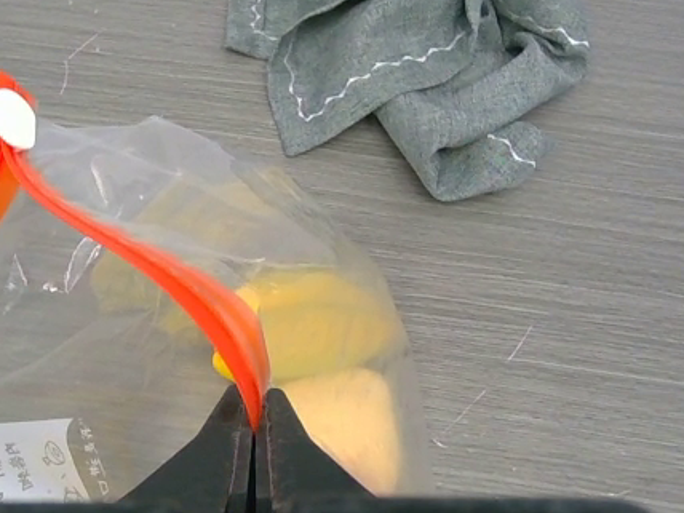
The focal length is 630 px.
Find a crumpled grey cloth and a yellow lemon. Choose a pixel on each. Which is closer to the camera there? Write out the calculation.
Crumpled grey cloth: pixel (432, 47), depth ≈ 40.8 cm
Yellow lemon: pixel (314, 333), depth ≈ 32.4 cm
Compare the depths: 32.4 < 40.8
Closer: yellow lemon
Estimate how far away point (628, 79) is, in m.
0.442
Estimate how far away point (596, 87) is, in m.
0.439
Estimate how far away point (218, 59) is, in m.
0.439
